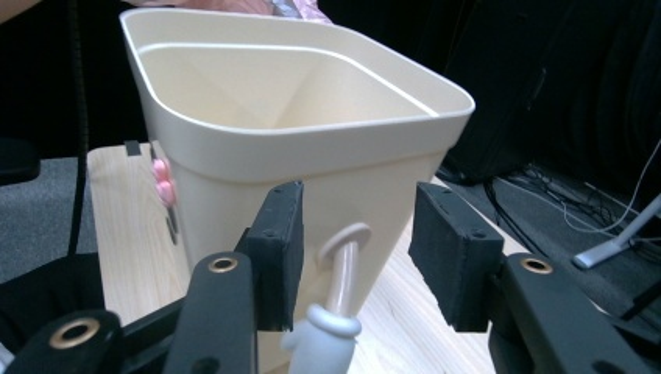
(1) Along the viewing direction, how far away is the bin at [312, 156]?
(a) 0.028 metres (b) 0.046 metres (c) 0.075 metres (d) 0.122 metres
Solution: d
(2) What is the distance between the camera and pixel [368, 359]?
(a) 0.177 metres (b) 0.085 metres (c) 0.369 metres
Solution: c
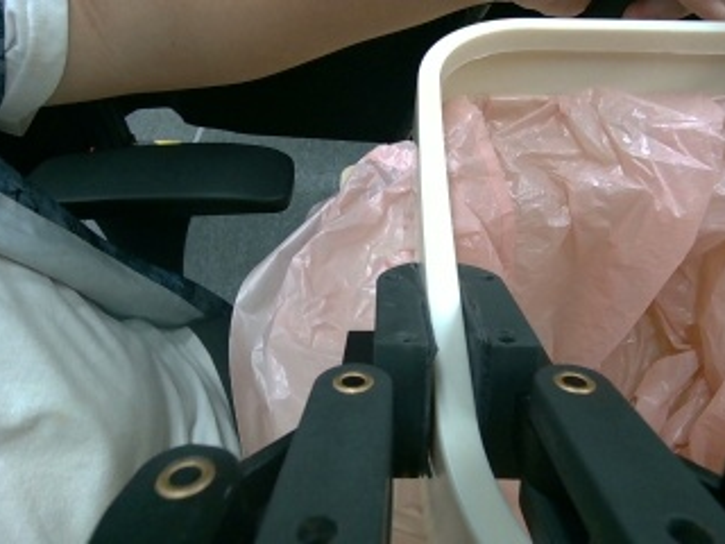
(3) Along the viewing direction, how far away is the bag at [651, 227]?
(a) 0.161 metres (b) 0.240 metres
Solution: a
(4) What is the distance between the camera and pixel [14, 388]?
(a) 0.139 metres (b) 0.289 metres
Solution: b
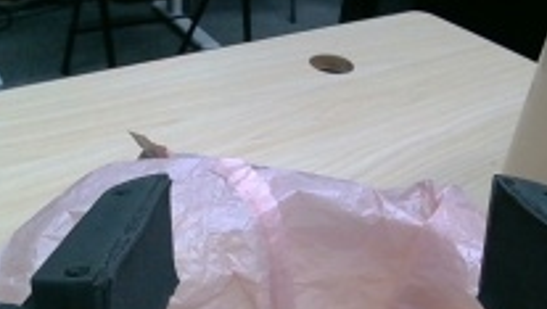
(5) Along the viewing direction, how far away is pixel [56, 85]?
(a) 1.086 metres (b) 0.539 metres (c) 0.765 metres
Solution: b
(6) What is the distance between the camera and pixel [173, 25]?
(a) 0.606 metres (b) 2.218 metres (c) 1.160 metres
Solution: b
